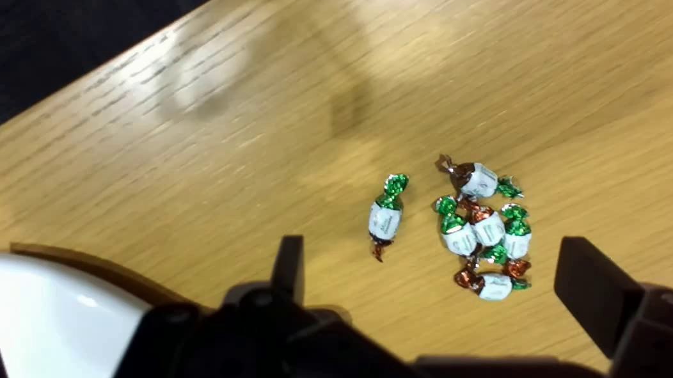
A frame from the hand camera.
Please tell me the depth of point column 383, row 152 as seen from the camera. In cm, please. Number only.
30.4

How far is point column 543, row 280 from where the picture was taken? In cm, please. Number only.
35.6

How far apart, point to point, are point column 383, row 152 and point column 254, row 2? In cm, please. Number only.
11.7

